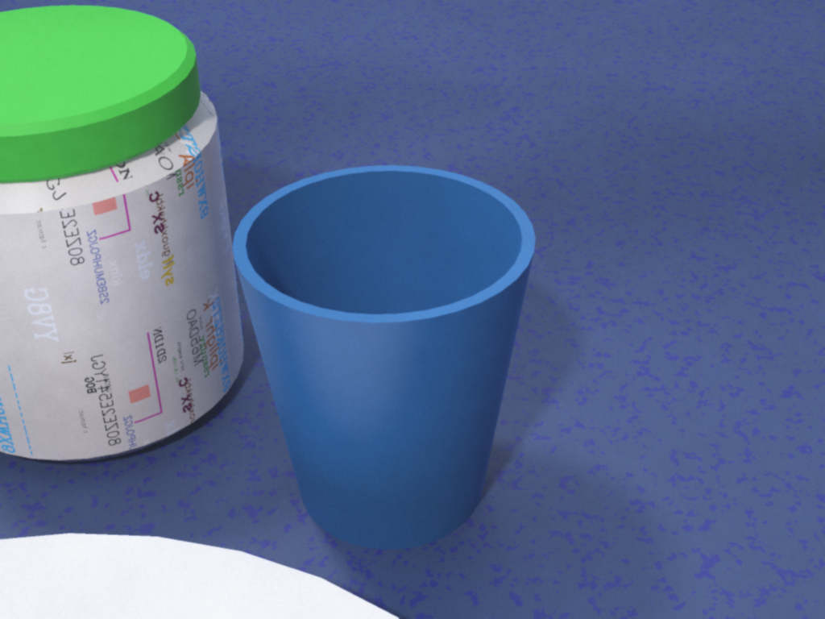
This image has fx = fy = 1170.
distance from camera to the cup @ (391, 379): 25.4 centimetres
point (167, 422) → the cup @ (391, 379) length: 9.3 centimetres
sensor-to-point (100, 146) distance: 27.4 centimetres
